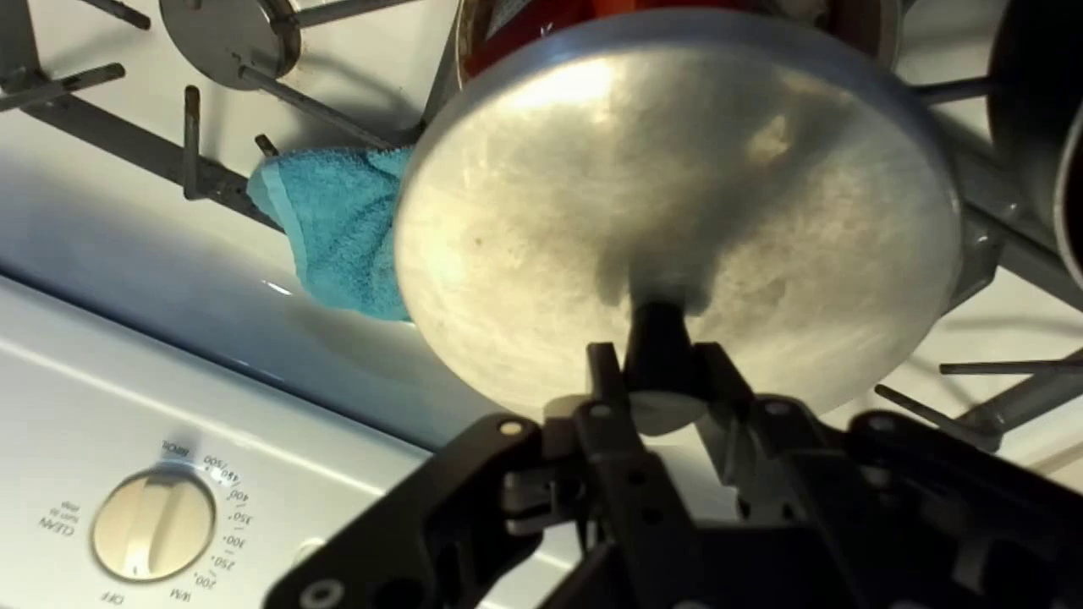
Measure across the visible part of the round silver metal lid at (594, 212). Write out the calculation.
Actual size ≈ 13.4 cm
Edges: (395, 216), (961, 207)
Size in pixels = √((961 − 395)² + (216 − 207)²) = 566 px
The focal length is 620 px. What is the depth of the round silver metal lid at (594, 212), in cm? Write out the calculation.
Depth = focal length × actual size ÷ size in pixels = 620 × 13.4 ÷ 566 = 14.7 cm
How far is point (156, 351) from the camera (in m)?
0.342
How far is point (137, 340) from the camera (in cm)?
34.2
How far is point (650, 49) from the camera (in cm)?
12.2
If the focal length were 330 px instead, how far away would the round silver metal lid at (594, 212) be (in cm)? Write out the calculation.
Depth = focal length × actual size ÷ size in pixels = 330 × 13.4 ÷ 566 = 7.8 cm
